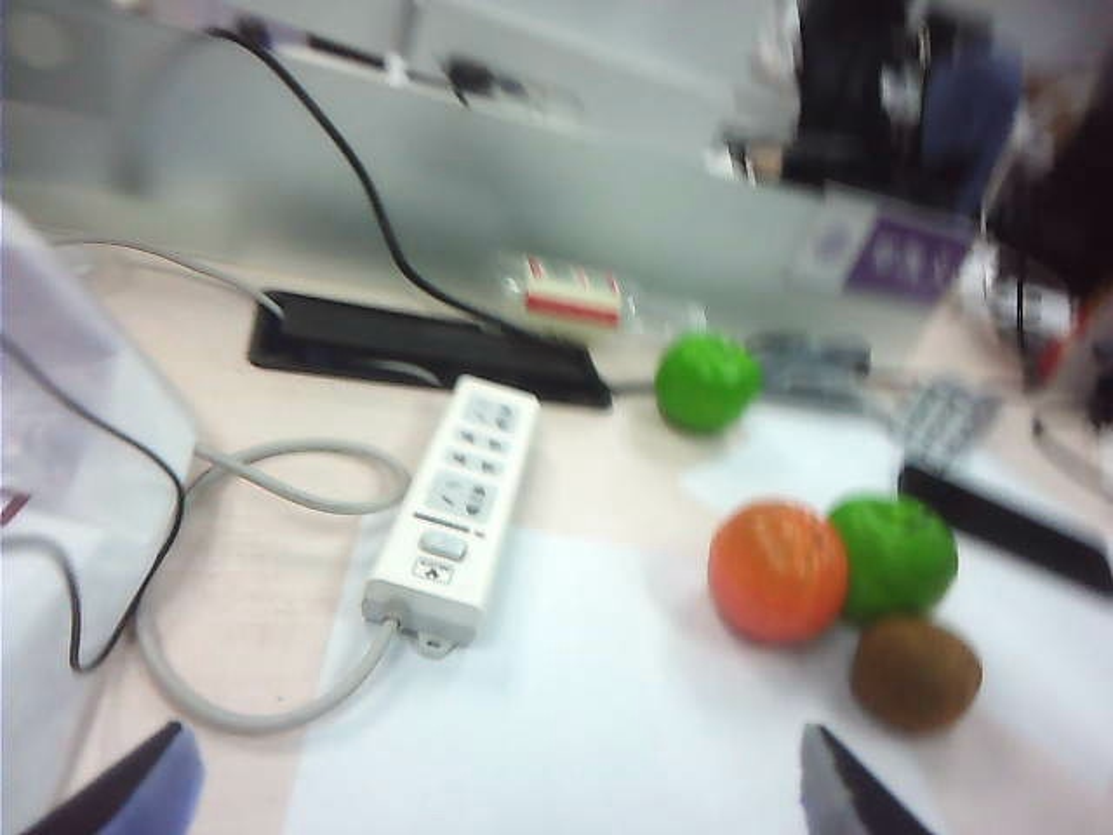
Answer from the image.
Packing a shelf left to right in the order shown in the photo, does the white power strip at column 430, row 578 go in before or after the kiwi? -> Before
Assuming x increases rightward, does the kiwi have a larger x-coordinate than the image's centre pixel? -> Yes
